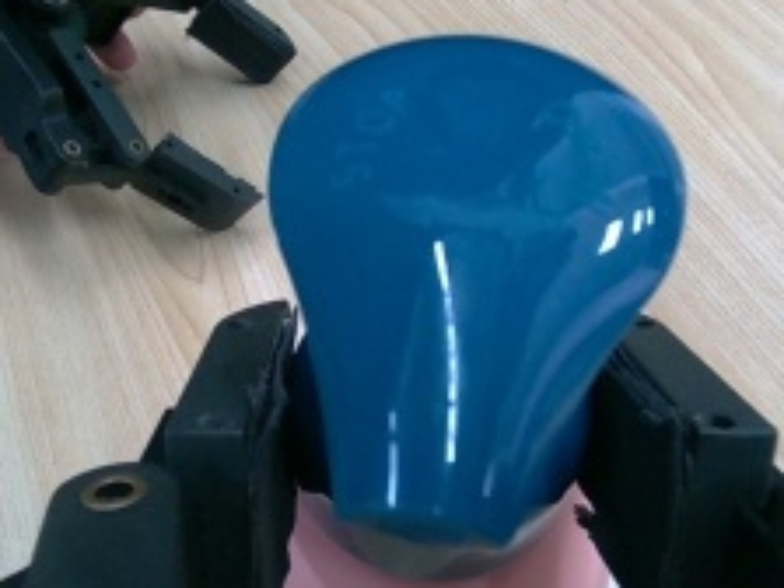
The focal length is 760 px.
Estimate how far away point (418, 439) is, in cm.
6.9
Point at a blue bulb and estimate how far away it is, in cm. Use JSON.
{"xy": [477, 190], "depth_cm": 7.4}
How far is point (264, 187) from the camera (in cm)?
29.2
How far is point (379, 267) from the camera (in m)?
0.073
